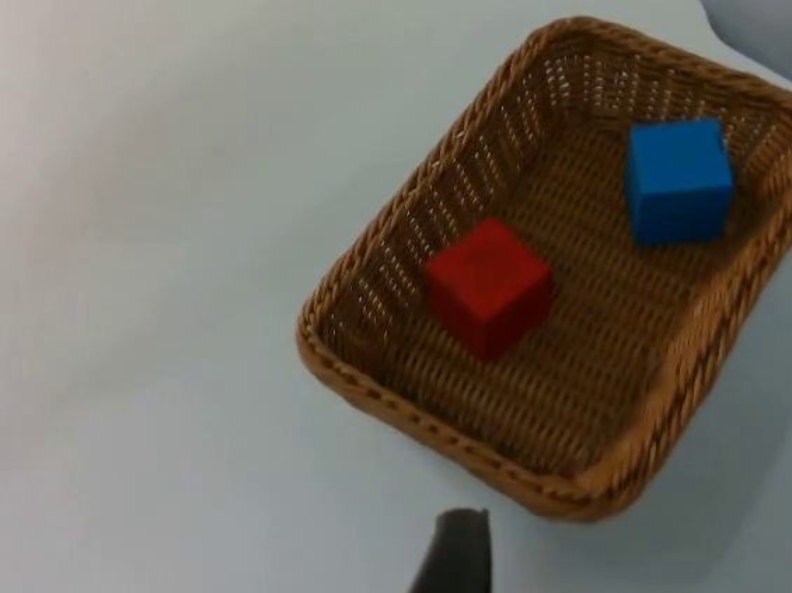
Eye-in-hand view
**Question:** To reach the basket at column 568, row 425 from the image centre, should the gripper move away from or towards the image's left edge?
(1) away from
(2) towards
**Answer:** (1) away from

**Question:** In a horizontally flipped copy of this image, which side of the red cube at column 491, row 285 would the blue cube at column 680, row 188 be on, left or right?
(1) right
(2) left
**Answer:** (2) left

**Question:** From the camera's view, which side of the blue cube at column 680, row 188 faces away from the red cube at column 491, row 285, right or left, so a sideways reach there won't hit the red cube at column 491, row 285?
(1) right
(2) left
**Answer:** (1) right

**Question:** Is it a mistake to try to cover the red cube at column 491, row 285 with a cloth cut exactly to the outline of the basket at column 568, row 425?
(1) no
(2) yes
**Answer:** (1) no

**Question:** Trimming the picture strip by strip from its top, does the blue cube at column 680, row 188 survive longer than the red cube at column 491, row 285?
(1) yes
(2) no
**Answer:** (2) no

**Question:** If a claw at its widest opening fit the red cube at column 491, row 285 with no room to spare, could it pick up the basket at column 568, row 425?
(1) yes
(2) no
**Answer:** (2) no

